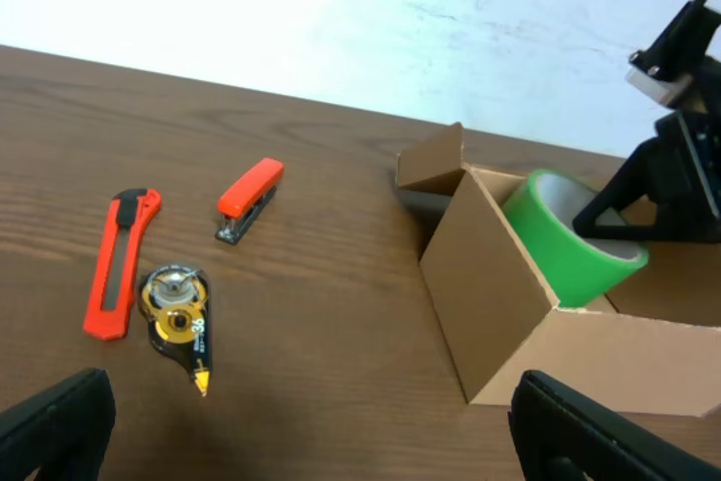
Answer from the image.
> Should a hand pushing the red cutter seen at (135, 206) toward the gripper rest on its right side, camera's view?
no
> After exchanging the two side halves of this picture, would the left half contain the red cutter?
no
